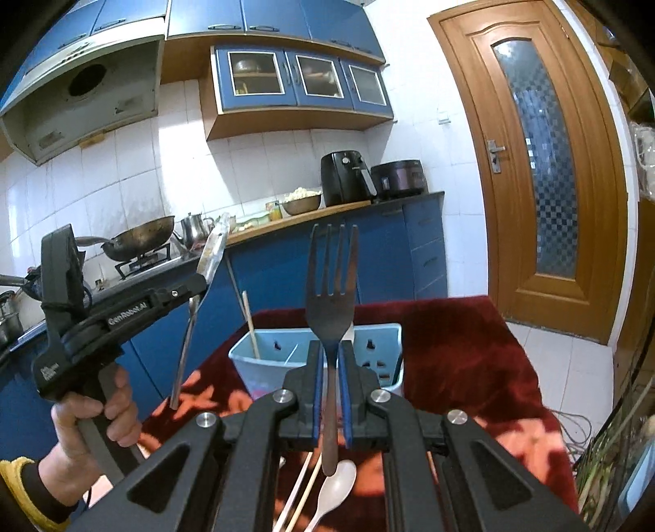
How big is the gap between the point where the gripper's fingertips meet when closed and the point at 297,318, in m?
0.45

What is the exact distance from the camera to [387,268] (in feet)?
3.69

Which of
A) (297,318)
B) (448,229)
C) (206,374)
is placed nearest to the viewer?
(206,374)

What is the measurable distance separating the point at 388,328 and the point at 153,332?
0.67 m

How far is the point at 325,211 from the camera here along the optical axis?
85.4 cm

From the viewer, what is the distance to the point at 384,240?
3.576ft

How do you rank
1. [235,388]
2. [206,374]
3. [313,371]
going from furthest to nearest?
[206,374]
[235,388]
[313,371]

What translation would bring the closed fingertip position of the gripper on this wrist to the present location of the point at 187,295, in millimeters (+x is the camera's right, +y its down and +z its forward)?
(-125, -26, 67)

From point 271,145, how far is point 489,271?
1.42 meters

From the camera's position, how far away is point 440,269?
1422mm

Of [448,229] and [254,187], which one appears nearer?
[254,187]

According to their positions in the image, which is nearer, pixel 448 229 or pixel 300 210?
pixel 300 210

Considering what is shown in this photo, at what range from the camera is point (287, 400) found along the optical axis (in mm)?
74

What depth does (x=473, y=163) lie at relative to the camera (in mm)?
1082

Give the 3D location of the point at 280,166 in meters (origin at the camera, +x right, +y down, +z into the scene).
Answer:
(-0.264, -0.647, 1.257)

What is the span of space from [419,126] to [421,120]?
0.140 ft

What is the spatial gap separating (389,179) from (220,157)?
0.90m

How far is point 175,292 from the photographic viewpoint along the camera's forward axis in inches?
7.19

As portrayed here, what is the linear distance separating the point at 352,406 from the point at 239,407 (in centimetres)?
34.0

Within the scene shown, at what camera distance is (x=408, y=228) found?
3.876ft

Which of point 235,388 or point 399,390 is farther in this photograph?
point 235,388

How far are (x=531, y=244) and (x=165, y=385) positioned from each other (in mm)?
1695

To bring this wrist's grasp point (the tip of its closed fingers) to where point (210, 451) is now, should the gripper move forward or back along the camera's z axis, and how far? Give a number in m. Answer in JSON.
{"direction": "back", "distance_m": 0.078}

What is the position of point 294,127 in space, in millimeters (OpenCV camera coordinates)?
(-190, -886, 1214)

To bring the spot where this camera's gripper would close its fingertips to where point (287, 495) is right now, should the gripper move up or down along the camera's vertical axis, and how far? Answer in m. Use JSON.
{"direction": "down", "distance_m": 0.169}

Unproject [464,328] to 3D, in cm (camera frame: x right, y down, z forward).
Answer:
(23.0, 7.5, 37.4)

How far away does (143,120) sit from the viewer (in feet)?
2.53
